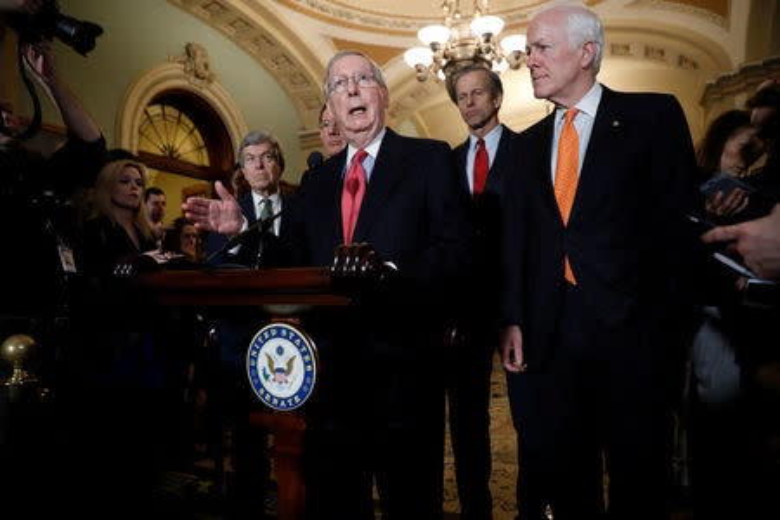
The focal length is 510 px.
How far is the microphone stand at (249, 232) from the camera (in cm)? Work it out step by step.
Edge pixels: (206, 258), (284, 211)
Physical size: about 20.9 cm
Apparent size = sqrt((284 - 206)^2 + (258 - 211)^2) = 91 px
Distance = focal length * physical size / apparent size = 510 * 20.9 / 91 = 117.1 cm
